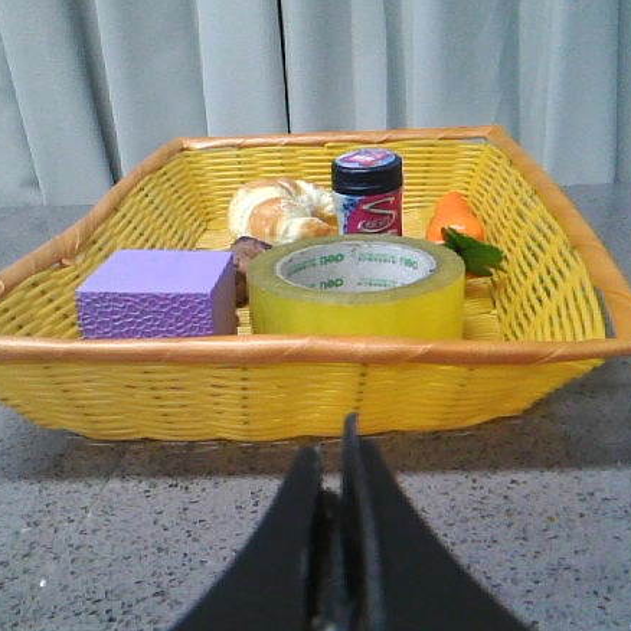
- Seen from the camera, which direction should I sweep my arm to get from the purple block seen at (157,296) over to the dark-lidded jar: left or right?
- right
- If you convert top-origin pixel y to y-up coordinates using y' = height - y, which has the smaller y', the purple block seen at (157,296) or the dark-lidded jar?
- the purple block
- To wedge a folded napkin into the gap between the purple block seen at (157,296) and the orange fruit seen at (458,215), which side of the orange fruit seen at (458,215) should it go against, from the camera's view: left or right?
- left
